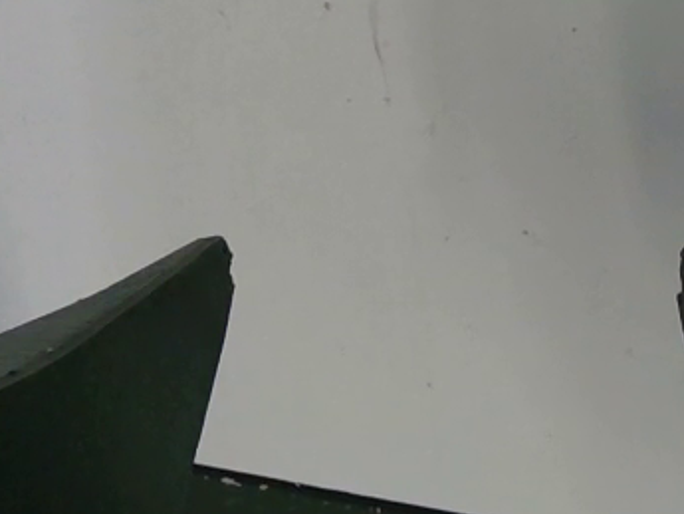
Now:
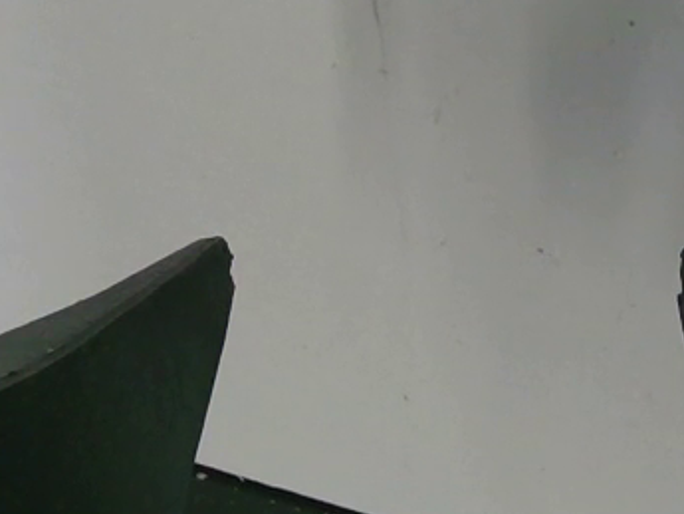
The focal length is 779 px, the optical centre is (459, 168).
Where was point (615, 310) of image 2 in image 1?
[593, 277]
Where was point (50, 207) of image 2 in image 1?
[132, 256]
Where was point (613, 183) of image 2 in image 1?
[577, 165]
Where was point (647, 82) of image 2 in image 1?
[592, 76]
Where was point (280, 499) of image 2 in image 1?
[331, 499]
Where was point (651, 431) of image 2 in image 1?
[637, 385]
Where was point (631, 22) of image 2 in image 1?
[573, 30]
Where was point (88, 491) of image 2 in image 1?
on the gripper
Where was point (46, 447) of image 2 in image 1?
on the gripper
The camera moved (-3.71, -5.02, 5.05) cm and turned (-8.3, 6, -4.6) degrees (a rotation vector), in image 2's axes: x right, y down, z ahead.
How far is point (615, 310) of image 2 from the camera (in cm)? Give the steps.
In image 1: (593, 277)
Lens distortion: small
Without the rotation = (593, 277) rotated by (8.3, -6, 4.6) degrees = (505, 170)
Parallax in y = 170 - 310 = -140 px
Pixels from centre = 170 - 168 = 2 px
Depth = (focal length * move down - pixels from centre * move ahead) / parallax = (779 * (-5.02) - 2 * 5.05) / (-140) = (-3910.58 - 10.1) / (-140) = -3920.68 / (-140) = 28.0 cm
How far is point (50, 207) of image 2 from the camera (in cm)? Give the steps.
In image 1: (132, 256)
Lens distortion: small
Without the rotation = (132, 256) rotated by (8.3, -6, 4.6) degrees = (31, 113)
Parallax in y = 113 - 207 = -94 px
Pixels from centre = 113 - 168 = -55 px
Depth = (focal length * move down - pixels from centre * move ahead) / parallax = (779 * (-5.02) - (-55) * 5.05) / (-94) = (-3910.58 - (-277.75)) / (-94) = -3632.83 / (-94) = 38.6 cm
